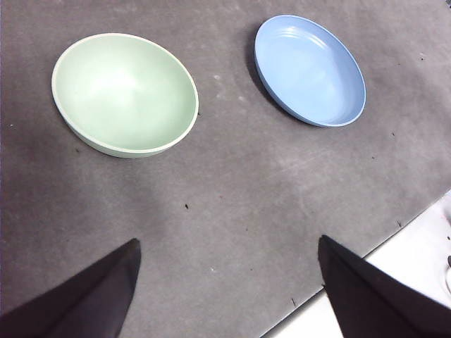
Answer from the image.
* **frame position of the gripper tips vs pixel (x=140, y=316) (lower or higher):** higher
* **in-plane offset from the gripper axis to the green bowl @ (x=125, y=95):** left: 12 cm / up: 2 cm
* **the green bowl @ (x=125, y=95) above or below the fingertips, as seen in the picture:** above
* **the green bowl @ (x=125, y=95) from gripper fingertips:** 29 cm
